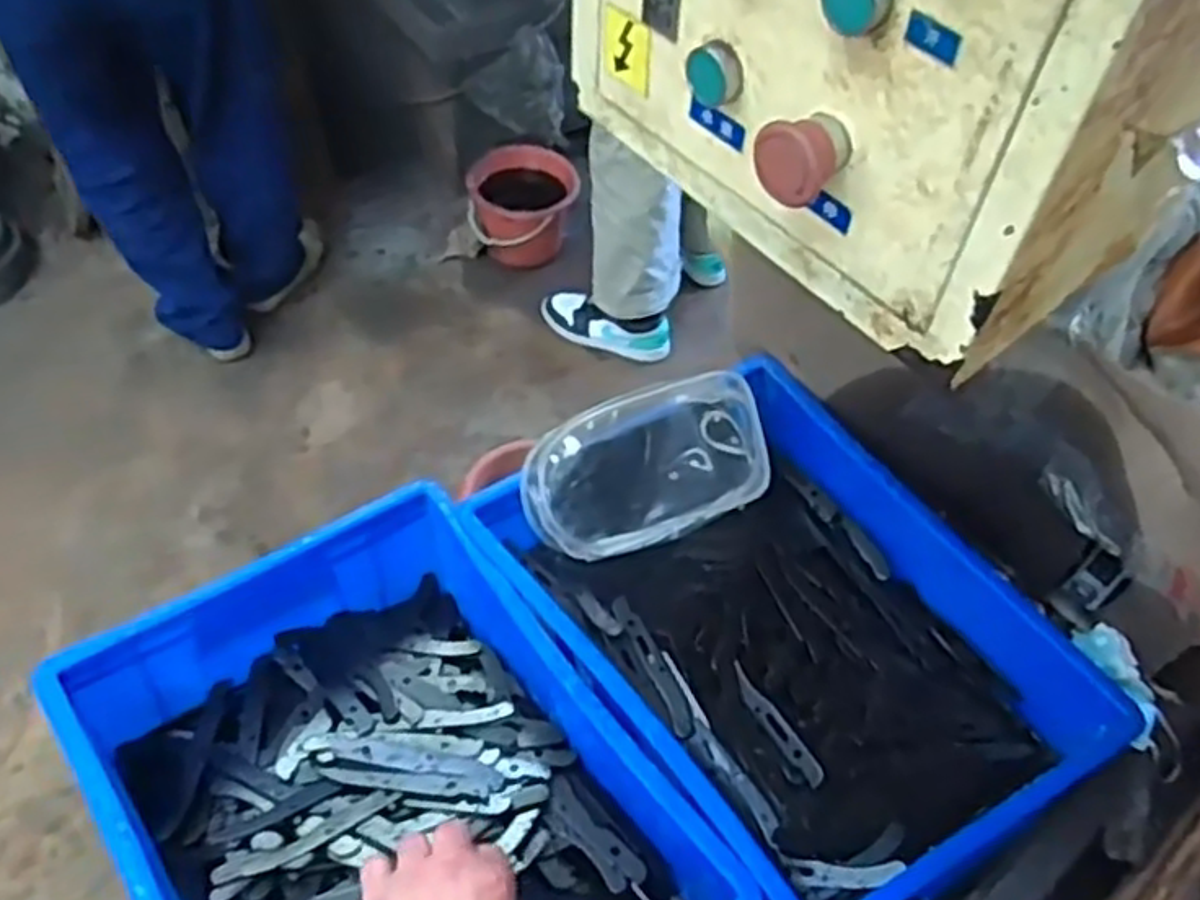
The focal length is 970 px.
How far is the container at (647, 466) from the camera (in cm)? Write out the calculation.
Edges: (522, 503), (764, 432)
Actual span: about 20.1 cm
Apparent span = sqrt((764 - 522)^2 + (503 - 432)^2) = 252 px
Distance from the camera = focal length * actual span / apparent span = 970 * 20.1 / 252 = 77.4 cm
